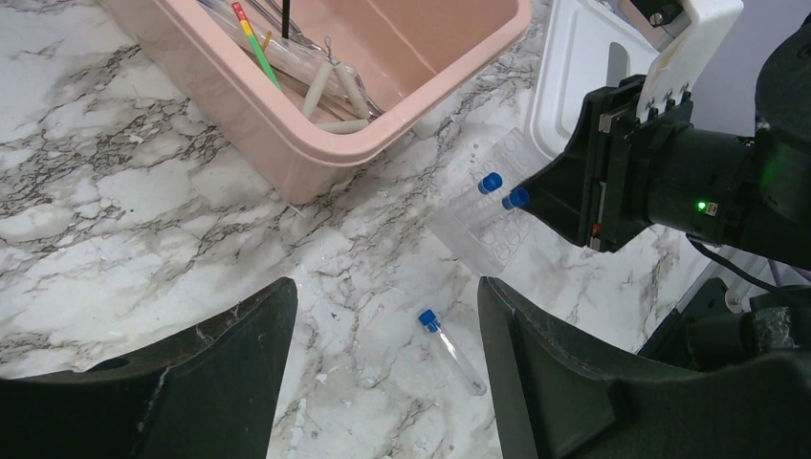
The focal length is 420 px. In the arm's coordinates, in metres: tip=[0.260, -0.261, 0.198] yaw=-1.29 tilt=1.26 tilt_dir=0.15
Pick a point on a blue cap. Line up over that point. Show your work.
Blue cap: pixel (491, 182)
Where the gripper would land: (304, 341)
Gap right in the image ~ 0.112 m
Gap up in the image ~ 0.110 m
Image right, in the arm's axes = (cos(yaw), sin(yaw)) = (cos(-1.29), sin(-1.29)) = (0.277, -0.961)
Image up, in the arm's axes = (-sin(yaw), cos(yaw)) = (0.961, 0.277)
Move = gap right * image right + gap up * image up = 0.112 * (0.277, -0.961) + 0.110 * (0.961, 0.277) = (0.137, -0.077) m
New position = tip + move = (0.260, -0.261) + (0.137, -0.077) = (0.397, -0.338) m
Length of the move = sqrt(0.137**2 + (-0.077)**2) = 0.157 m
Lined up before the move (within 0.02 m)? 0.157 >= 0.02, so no
